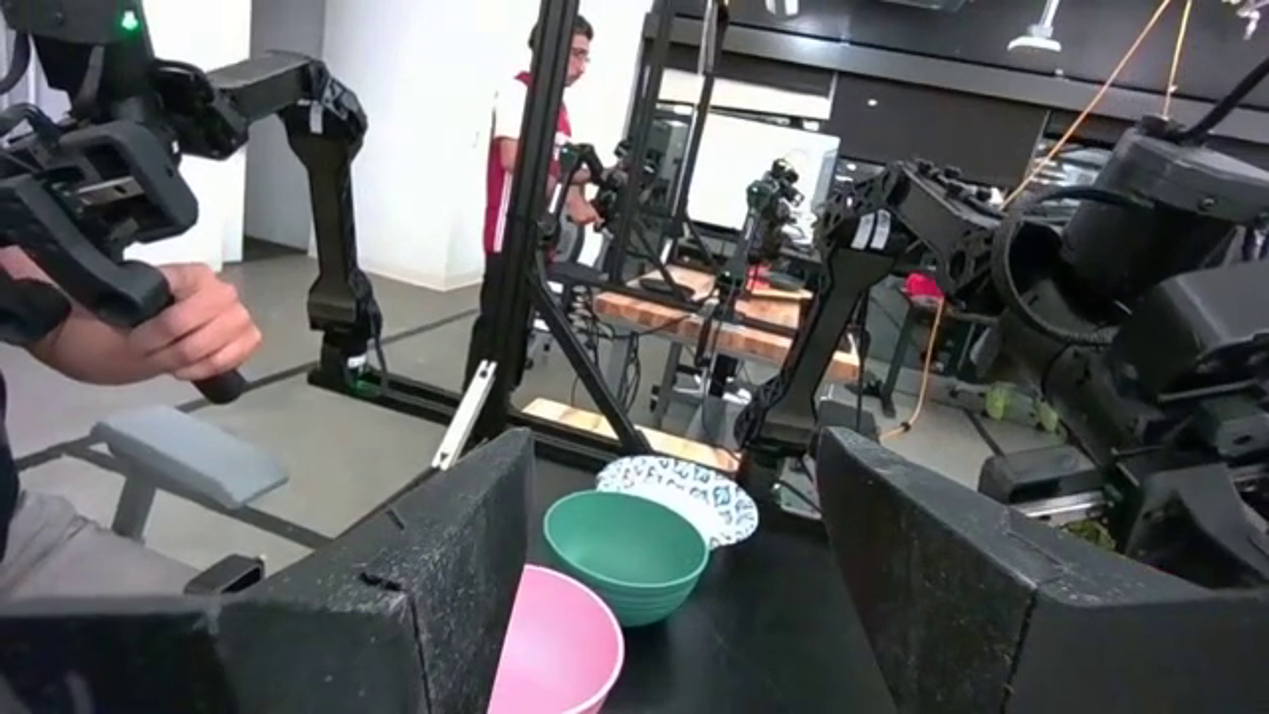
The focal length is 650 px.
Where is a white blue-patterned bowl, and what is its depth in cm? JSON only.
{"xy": [663, 478], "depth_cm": 84.9}
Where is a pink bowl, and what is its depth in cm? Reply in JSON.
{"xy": [562, 645], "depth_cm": 49.8}
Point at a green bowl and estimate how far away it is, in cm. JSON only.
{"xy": [627, 546], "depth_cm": 67.0}
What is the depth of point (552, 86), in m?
0.80
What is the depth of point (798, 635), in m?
0.63
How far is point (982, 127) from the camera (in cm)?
435.4
